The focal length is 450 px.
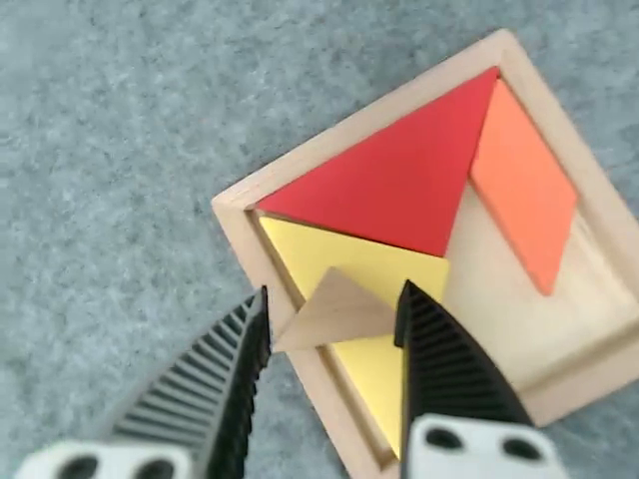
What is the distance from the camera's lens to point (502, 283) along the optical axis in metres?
0.162

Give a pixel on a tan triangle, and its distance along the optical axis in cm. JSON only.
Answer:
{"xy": [344, 313], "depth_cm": 16.1}

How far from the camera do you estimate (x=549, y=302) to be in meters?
0.159

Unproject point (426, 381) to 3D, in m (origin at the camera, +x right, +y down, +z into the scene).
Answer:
(0.021, 0.028, 0.090)

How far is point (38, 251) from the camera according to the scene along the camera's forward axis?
191 millimetres

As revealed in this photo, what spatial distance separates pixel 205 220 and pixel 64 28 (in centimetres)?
11.1

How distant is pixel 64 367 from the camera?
184 mm

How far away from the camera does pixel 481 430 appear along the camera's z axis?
0.076 m

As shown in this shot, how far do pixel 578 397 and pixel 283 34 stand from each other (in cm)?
17.5

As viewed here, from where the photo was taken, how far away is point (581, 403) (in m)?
0.154

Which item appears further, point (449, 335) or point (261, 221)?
point (261, 221)

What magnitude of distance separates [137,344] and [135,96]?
0.340 ft

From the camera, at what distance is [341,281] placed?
0.163 m

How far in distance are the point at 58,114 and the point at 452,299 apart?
0.596 feet

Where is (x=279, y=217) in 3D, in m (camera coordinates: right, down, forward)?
(-0.015, -0.009, 0.171)

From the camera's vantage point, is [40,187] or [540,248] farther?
[40,187]

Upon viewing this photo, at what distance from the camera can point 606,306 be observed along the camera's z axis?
0.508ft

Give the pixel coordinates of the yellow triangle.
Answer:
[399, 274]

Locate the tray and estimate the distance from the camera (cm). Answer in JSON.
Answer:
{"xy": [239, 208], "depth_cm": 17.2}

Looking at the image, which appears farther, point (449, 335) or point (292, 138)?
point (292, 138)
